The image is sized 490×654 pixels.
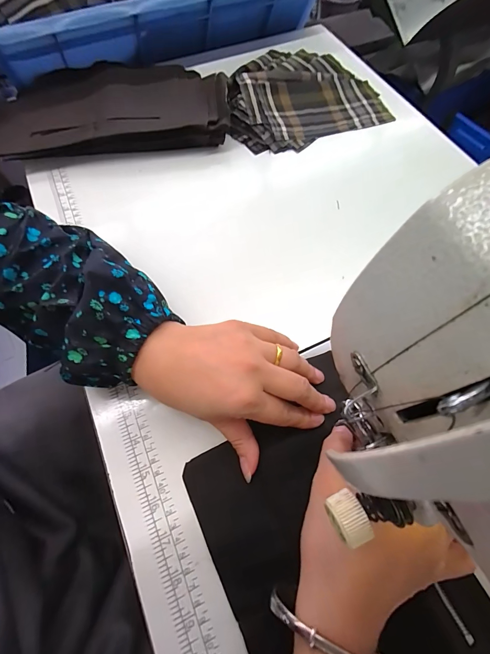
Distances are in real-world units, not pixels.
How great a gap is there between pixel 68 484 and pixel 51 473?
0.026 metres

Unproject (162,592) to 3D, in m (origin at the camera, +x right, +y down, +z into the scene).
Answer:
(-0.059, 0.189, 0.216)

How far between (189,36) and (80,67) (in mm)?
171

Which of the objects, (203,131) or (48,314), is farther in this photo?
(203,131)

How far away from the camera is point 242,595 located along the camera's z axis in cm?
21.4

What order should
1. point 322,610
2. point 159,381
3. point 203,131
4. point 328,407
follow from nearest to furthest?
1. point 322,610
2. point 159,381
3. point 328,407
4. point 203,131

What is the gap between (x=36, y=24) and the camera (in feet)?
1.235

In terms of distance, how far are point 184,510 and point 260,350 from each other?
138 millimetres

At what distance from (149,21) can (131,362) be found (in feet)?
1.663

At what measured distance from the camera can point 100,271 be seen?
0.224 m

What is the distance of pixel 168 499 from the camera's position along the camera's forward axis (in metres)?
0.240

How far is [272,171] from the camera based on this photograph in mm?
413

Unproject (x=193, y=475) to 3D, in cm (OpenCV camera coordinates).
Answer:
(-4.1, 12.0, 24.6)

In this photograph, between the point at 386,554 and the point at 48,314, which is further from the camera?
the point at 48,314

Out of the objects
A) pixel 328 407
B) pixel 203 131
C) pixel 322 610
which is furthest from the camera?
pixel 203 131

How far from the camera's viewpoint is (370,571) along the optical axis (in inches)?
6.87

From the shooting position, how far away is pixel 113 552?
1.257 ft

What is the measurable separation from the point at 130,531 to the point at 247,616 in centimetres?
10.1

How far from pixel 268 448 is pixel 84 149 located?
40.9 centimetres

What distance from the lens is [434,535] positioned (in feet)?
0.604

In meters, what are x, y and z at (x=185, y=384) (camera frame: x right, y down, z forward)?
(-0.044, 0.042, 0.221)

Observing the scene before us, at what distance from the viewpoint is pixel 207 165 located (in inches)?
15.59

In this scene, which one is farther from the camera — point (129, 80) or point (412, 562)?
point (129, 80)
